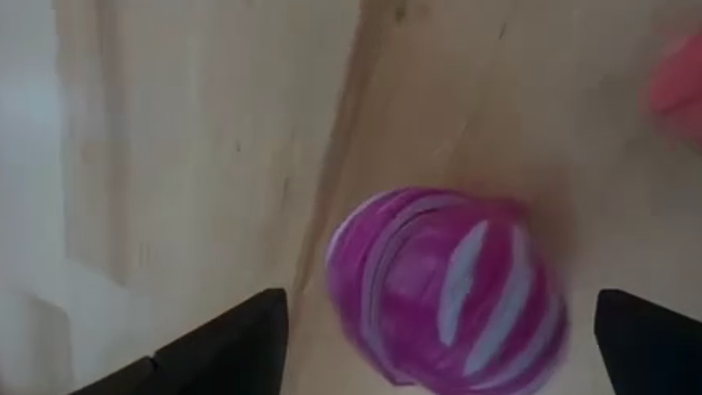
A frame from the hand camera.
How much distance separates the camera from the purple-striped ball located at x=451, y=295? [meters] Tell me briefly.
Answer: About 0.10 meters from the camera.
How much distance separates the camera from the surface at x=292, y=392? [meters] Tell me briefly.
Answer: About 0.19 meters from the camera.
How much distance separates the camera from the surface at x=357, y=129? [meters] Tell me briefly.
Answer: About 0.14 meters from the camera.
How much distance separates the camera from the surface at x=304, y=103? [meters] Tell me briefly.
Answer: About 0.15 meters from the camera.
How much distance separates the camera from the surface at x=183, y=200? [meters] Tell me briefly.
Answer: About 0.18 meters from the camera.
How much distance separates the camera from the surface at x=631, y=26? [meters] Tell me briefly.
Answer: About 0.11 meters from the camera.
